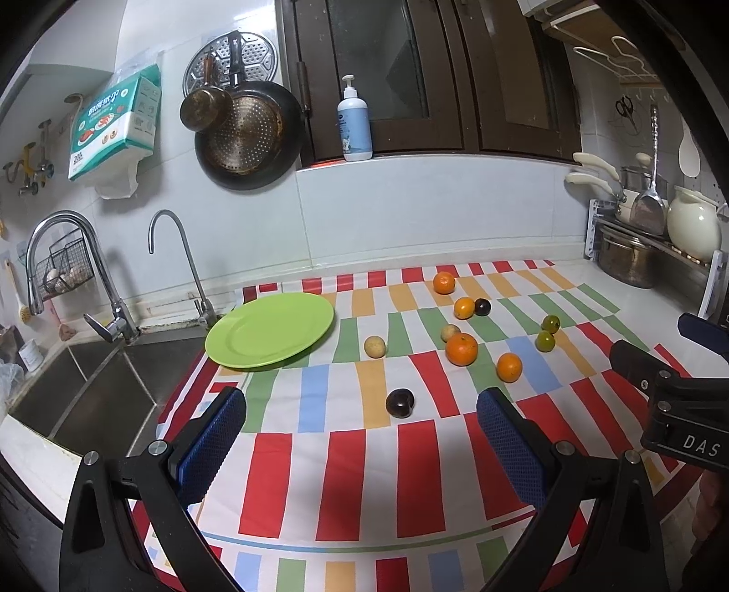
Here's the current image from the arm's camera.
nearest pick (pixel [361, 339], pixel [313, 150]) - pixel [361, 339]
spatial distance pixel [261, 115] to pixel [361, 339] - 42.7cm
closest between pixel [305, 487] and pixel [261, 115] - pixel [305, 487]
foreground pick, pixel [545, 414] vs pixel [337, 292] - pixel [545, 414]
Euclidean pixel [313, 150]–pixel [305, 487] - 59.3cm
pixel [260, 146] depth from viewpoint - 41.9cm
